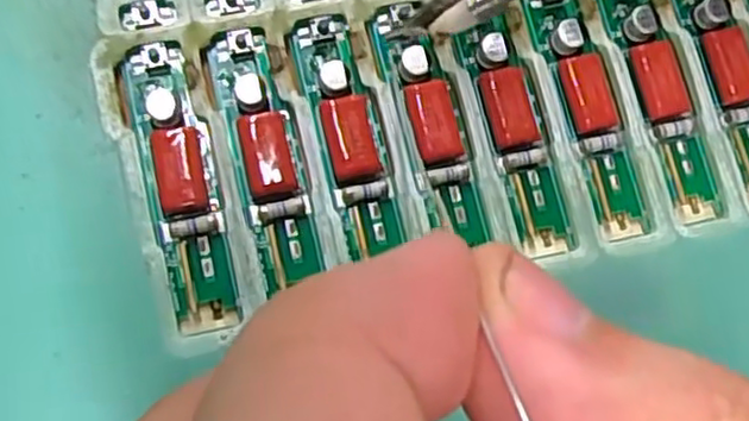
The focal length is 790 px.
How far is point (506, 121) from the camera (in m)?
0.160
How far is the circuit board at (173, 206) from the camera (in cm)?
15.0
